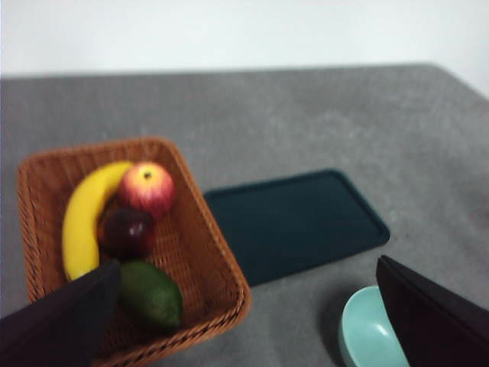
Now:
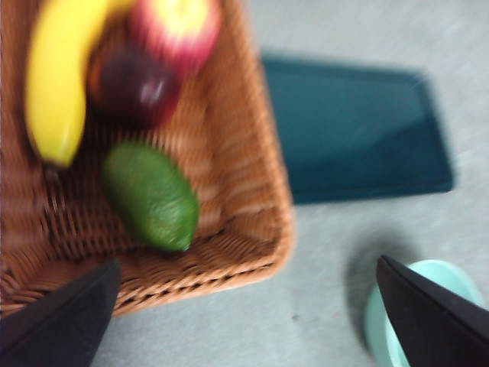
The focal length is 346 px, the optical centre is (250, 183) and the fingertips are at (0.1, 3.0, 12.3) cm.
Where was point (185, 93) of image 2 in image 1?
[163, 229]
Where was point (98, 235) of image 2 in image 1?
[118, 335]
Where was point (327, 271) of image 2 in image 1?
[301, 327]
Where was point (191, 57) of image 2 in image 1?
[159, 203]
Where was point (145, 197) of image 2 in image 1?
[139, 289]
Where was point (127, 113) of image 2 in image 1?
[123, 246]
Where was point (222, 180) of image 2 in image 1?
[199, 277]
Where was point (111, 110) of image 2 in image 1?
[113, 247]
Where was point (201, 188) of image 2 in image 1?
[185, 287]
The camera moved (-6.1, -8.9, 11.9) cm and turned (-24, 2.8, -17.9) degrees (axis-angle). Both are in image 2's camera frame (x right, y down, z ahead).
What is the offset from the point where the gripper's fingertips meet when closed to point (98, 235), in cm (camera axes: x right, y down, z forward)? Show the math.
Same point in image 1: (118, 335)
Lens distortion: small
Without the rotation = (118, 335) rotated by (24, -2.8, 17.9) degrees = (90, 138)
Shift in y = 138 - 235 = -97 px
Pixels from centre = 138 - 183 = -45 px
Depth = (focal length × move down - pixels from centre × move ahead) / shift = (346 × (-8.9) - (-45) × 11.9) / (-97) = (-3079.4 - (-535.5)) / (-97) = -2543.9 / (-97) = 26.2 cm
Right of the camera = (x - centre x) × depth / focal length = (98 - 250) × 26.2 / 346 = -11.5 cm
Down from the camera = (y - centre y) × depth / focal length = (235 - 183) × 26.2 / 346 = 3.9 cm
From the fingertips = (right, down, depth) - fingertips = (-11.5, 3.9, 26.2) - (0.1, 3.0, 12.3) = (-11.6, 0.9, 13.9) cm
If I closed now, would that point be between the fingertips? no
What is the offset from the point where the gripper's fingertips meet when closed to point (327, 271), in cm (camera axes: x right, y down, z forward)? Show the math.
Same point in image 1: (301, 327)
Lens distortion: small
Without the rotation = (301, 327) rotated by (24, -2.8, 17.9) degrees = (259, 182)
Shift in y = 182 - 271 = -89 px
Pixels from centre = 182 - 183 = -1 px
Depth = (focal length × move down - pixels from centre × move ahead) / shift = (346 × (-8.9) - (-1) × 11.9) / (-89) = (-3079.4 - (-11.9)) / (-89) = -3067.5 / (-89) = 34.5 cm
Right of the camera = (x - centre x) × depth / focal length = (327 - 250) × 34.5 / 346 = 7.7 cm
Down from the camera = (y - centre y) × depth / focal length = (271 - 183) × 34.5 / 346 = 8.8 cm
From the fingertips = (right, down, depth) - fingertips = (7.7, 8.8, 34.5) - (0.1, 3.0, 12.3) = (7.6, 5.8, 22.2) cm
If I closed now, would that point be between the fingertips? no
